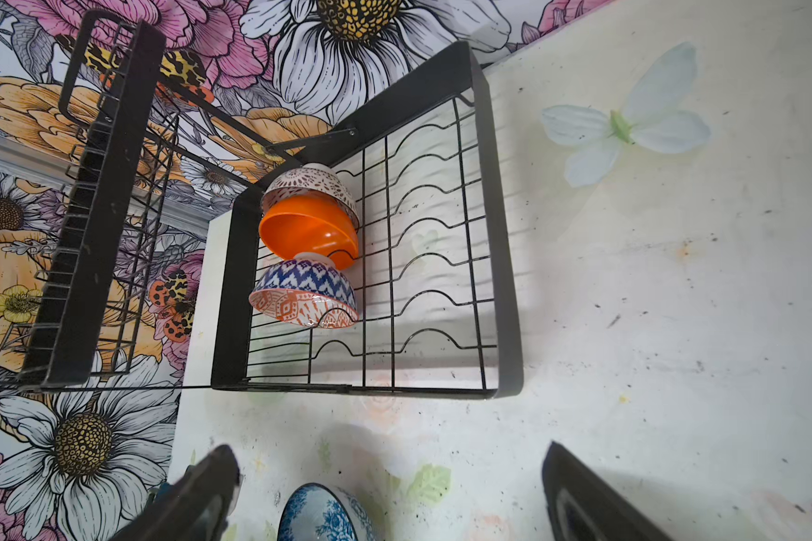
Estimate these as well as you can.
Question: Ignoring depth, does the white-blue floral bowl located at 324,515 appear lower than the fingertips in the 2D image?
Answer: Yes

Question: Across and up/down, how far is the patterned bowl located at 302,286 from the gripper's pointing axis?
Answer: Left by 7.7 centimetres and down by 4.5 centimetres

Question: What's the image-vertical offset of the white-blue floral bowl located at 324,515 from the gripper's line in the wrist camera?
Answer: Down by 26.7 centimetres

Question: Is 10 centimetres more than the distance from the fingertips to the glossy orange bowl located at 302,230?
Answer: No

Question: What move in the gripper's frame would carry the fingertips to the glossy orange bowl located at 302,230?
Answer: Left by 10.0 centimetres, down by 2.8 centimetres and forward by 30.6 centimetres

